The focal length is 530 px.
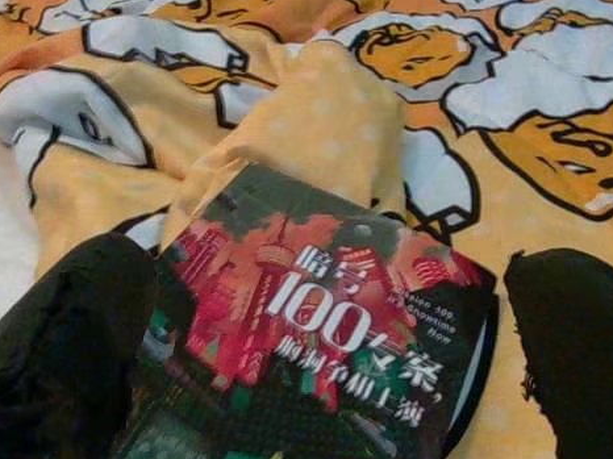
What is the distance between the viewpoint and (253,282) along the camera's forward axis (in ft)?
0.79

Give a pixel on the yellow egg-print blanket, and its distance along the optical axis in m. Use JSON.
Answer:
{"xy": [554, 167], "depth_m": 0.349}

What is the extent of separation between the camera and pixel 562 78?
0.42 meters

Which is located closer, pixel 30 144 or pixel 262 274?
pixel 262 274

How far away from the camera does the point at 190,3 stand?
624mm

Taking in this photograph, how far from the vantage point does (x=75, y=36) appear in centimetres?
40.6

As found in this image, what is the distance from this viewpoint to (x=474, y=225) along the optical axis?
0.31 meters

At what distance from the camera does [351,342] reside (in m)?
0.23

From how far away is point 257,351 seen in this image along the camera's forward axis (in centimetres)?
21.8

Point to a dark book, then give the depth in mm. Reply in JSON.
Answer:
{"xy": [304, 392], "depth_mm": 209}

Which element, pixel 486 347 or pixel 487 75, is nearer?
pixel 486 347

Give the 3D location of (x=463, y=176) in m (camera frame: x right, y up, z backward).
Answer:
(0.099, 0.033, -0.343)

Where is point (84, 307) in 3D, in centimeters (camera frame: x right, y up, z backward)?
(-3.0, -1.1, -7.3)

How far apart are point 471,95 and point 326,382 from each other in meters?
0.29

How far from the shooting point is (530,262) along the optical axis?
0.10 m

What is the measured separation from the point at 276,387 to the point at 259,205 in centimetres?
9.5

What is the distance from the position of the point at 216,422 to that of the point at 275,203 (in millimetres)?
113

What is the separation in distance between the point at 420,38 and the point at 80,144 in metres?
0.33

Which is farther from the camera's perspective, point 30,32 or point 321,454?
point 30,32
